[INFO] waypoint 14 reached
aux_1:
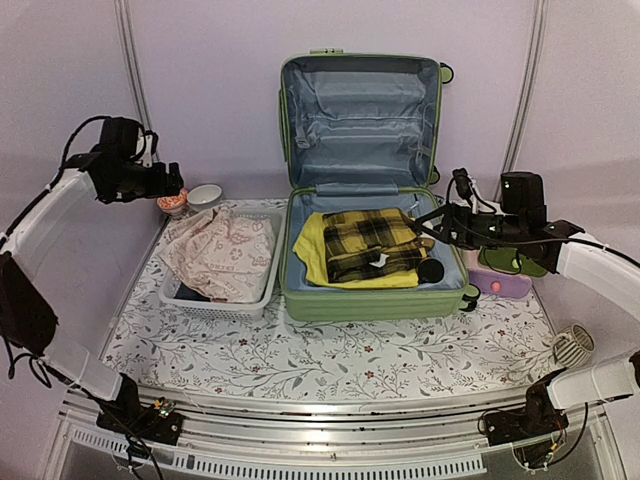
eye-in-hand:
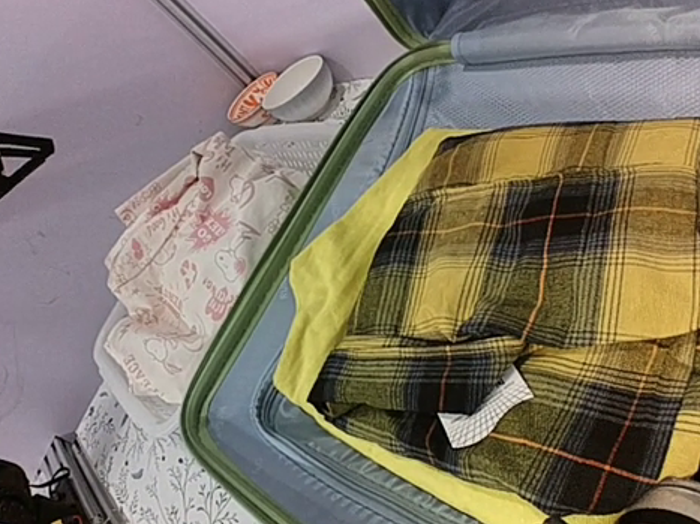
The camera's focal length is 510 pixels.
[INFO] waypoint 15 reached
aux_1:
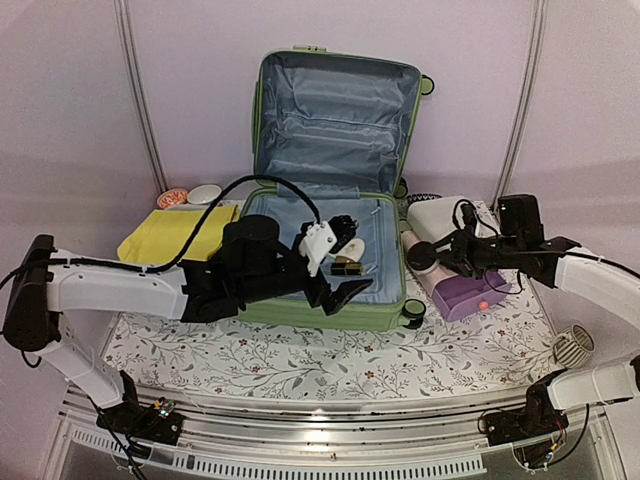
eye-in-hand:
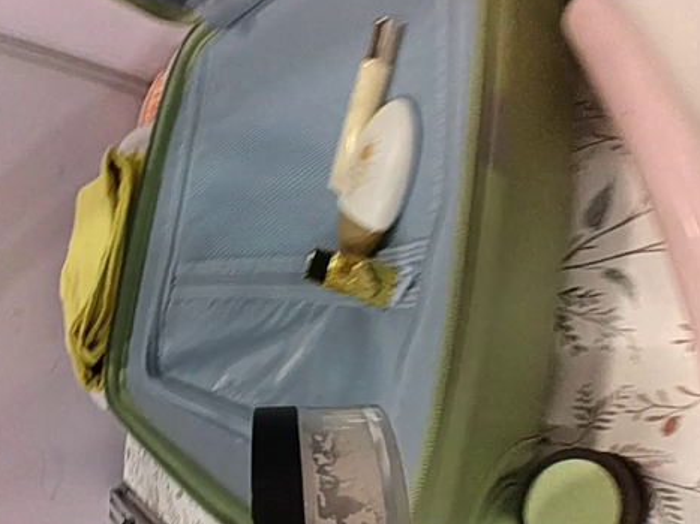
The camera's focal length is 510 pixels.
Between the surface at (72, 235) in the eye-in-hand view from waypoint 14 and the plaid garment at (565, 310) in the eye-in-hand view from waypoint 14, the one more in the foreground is the plaid garment at (565, 310) in the eye-in-hand view from waypoint 14.
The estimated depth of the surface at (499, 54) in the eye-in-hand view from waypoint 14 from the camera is 39.7 centimeters.
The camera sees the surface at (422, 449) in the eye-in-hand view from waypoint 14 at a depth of 25.8 centimeters.
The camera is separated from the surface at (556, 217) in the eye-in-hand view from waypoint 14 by 27.2 centimeters.
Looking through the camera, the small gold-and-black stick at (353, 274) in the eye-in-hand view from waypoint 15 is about 28.5 centimeters away.
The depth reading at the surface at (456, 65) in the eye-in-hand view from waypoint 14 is 44.0 centimeters.
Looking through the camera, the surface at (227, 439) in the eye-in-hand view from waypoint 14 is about 34.5 centimeters away.
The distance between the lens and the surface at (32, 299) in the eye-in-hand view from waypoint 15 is 72.5 centimeters.
